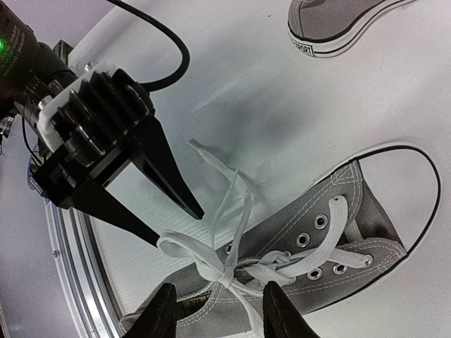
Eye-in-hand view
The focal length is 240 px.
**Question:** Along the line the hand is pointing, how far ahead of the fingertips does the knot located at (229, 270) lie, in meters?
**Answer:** About 0.027 meters along the axis.

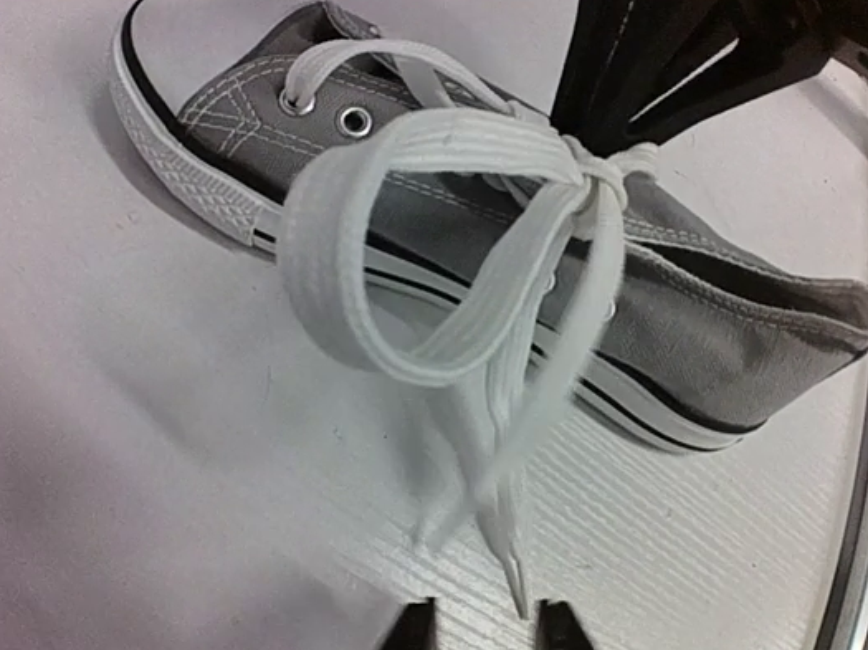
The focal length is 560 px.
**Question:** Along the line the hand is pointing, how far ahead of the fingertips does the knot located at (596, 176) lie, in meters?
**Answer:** About 0.063 meters along the axis.

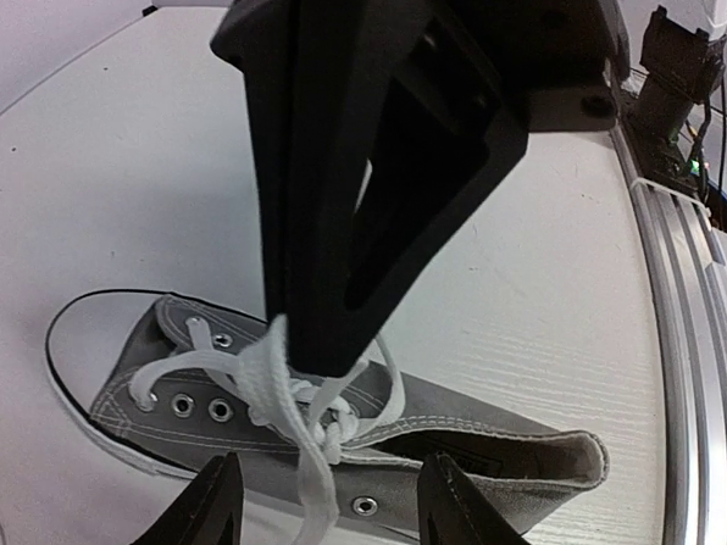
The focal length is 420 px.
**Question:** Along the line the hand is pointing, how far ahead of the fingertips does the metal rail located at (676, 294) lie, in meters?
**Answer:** About 0.142 meters along the axis.

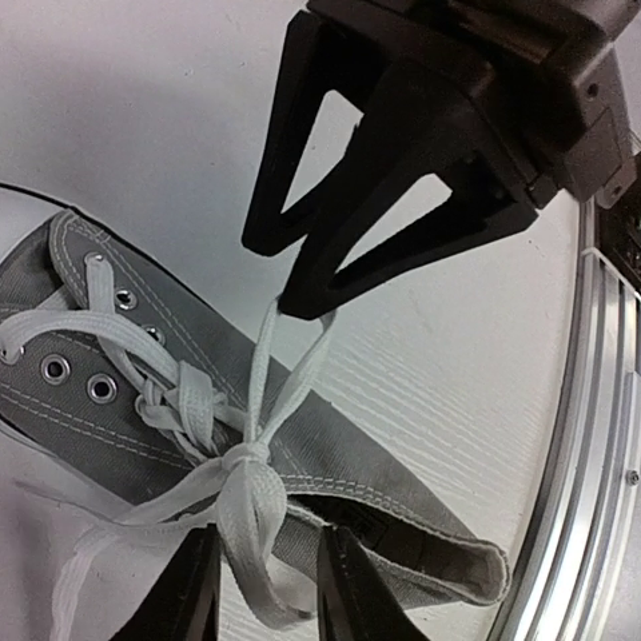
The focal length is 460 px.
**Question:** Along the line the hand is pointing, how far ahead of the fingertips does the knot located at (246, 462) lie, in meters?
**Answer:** About 0.016 meters along the axis.

